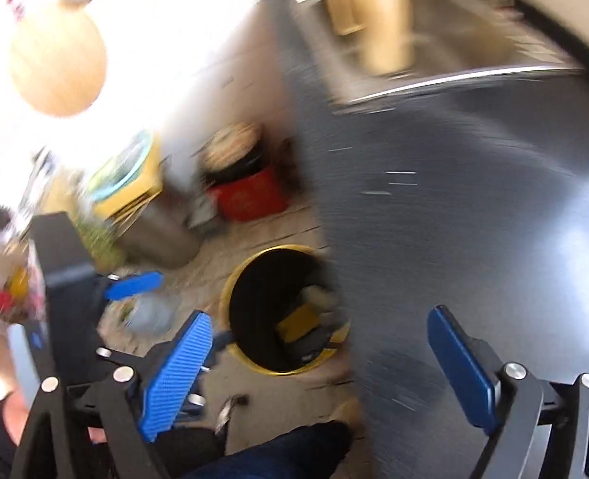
Of the two, the sink @ (439, 40) and the spot at pixel (133, 254), the one nearest the camera is the sink @ (439, 40).
Of the spot at pixel (243, 57) and the spot at pixel (273, 457), the one with the larger depth is the spot at pixel (243, 57).
From the lens, the spot at pixel (523, 197) is about 8.2 inches away.
